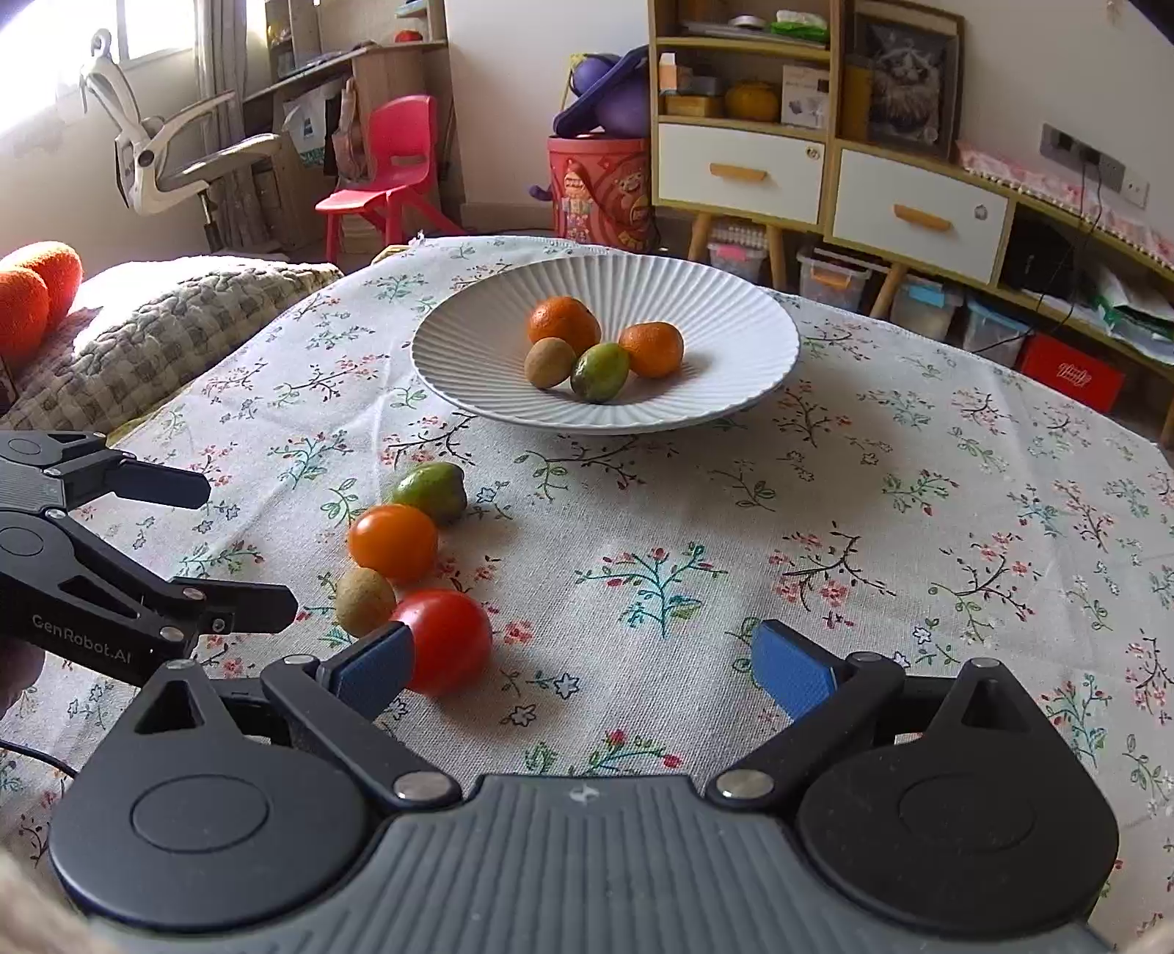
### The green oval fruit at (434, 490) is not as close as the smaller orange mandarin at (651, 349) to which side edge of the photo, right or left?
right

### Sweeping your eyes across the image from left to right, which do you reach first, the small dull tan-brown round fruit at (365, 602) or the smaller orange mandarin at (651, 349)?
the small dull tan-brown round fruit

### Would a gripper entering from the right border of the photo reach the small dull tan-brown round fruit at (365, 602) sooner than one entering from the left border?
no

